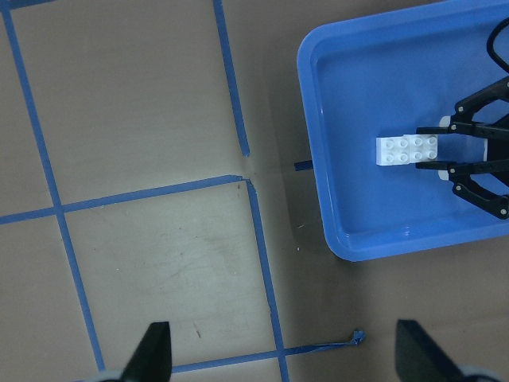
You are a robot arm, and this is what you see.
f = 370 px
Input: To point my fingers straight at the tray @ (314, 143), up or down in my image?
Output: up
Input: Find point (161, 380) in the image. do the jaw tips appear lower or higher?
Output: higher
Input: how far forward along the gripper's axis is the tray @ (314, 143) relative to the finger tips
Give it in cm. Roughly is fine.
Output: 26
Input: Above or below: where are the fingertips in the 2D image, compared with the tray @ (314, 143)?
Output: below
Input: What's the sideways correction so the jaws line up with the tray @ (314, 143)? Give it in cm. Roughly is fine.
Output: right by 5
